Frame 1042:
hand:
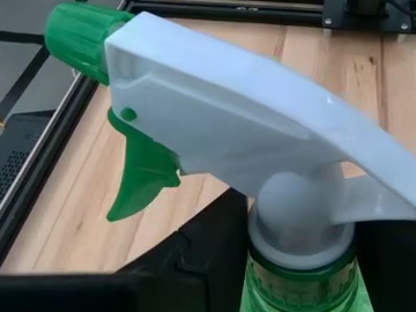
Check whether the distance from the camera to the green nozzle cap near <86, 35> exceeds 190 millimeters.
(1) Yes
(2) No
2
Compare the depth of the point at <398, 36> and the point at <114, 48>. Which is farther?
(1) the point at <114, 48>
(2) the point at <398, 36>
2
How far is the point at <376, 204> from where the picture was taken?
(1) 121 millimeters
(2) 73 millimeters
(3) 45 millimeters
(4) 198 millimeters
2
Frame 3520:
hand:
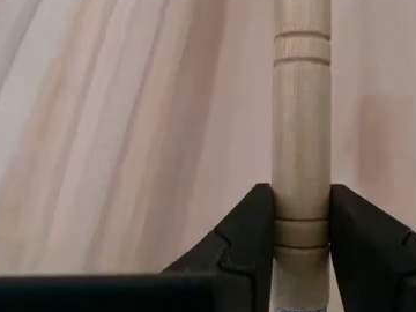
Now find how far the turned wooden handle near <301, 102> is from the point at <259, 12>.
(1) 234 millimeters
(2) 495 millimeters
1
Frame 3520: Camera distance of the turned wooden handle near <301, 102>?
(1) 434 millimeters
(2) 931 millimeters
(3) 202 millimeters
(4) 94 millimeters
4
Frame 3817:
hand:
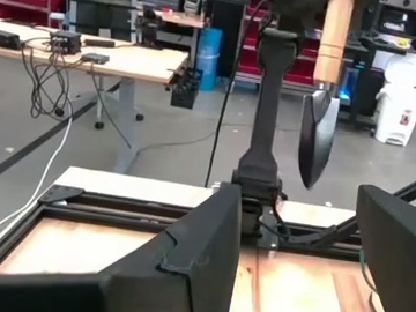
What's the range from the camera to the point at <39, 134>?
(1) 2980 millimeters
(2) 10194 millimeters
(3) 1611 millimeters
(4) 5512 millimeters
1
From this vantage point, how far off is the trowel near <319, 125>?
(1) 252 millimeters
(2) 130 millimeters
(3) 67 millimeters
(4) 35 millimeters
1
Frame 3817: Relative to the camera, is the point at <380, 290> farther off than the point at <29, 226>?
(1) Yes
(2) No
2
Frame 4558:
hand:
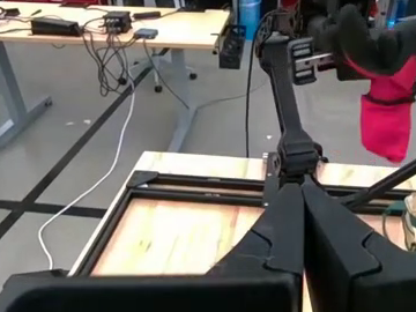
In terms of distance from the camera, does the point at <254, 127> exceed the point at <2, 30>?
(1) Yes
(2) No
1
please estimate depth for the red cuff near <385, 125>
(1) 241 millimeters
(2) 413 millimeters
2
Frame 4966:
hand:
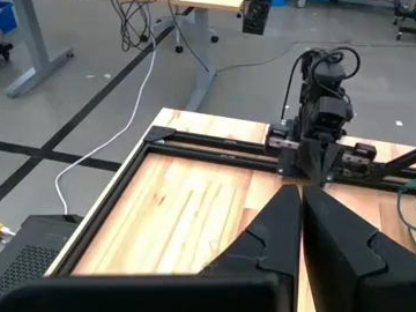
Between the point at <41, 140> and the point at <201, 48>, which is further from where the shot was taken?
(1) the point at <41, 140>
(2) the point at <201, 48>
2
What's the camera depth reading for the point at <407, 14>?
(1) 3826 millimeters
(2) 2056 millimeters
1
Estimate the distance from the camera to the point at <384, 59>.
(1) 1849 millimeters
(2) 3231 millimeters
2
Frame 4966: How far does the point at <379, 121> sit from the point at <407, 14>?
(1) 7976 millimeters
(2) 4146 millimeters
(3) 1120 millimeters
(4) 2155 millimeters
4
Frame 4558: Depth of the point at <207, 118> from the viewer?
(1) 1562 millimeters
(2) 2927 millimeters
2
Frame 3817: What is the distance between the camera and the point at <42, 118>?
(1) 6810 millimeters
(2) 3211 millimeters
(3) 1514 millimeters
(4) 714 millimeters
2
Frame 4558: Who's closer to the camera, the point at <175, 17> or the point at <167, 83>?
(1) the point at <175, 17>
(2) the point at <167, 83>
1
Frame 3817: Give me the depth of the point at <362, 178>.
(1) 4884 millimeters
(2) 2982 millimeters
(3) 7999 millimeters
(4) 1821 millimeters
2
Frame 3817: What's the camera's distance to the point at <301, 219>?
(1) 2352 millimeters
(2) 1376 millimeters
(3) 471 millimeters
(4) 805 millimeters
4
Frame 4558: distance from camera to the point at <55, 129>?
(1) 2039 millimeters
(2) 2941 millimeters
2
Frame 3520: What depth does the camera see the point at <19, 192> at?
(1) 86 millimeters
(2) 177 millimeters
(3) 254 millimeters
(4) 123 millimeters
3
